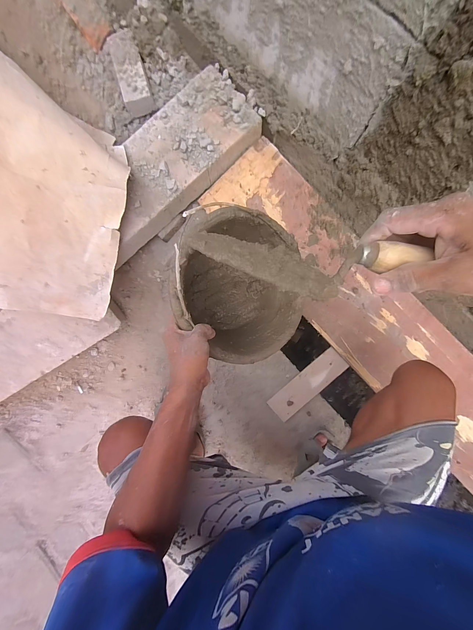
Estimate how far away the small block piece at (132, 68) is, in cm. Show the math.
Endpoints: (115, 32), (144, 115)
True size: about 24.2 cm
Size in pixels = sqrt((144 - 115)^2 + (115 - 32)^2) = 88 px
Focal length: about 240 px
Distance from the camera = focal length * true size / size in pixels = 240 * 24.2 / 88 = 66.0 cm
